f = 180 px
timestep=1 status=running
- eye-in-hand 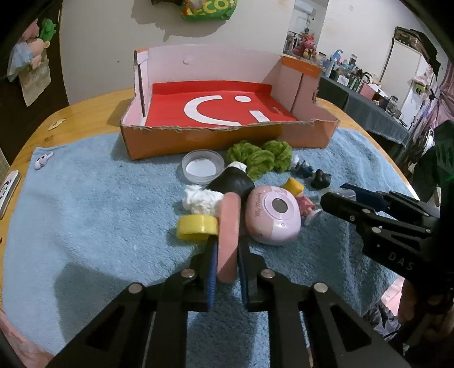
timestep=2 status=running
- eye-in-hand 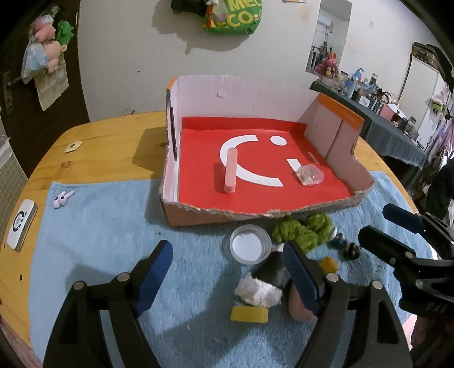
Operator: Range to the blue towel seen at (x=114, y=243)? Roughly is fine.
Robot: Somewhere near 152 mm.
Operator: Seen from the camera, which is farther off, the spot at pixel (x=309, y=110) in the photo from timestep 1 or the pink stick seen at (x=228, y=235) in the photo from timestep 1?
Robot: The spot at pixel (x=309, y=110) in the photo from timestep 1 sits farther back.
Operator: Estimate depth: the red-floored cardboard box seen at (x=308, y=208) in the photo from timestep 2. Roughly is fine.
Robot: Roughly 150 mm.
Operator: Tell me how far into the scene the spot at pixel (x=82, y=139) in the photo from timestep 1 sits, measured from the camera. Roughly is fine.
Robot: Roughly 189 mm from the viewpoint.
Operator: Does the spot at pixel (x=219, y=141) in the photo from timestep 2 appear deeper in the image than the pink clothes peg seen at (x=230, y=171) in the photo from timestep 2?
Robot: Yep.
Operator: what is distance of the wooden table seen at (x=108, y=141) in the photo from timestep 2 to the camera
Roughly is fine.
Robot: I'd estimate 282 mm.
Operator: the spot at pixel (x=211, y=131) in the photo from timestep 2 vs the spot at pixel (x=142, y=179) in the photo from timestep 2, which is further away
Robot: That's the spot at pixel (x=211, y=131) in the photo from timestep 2.
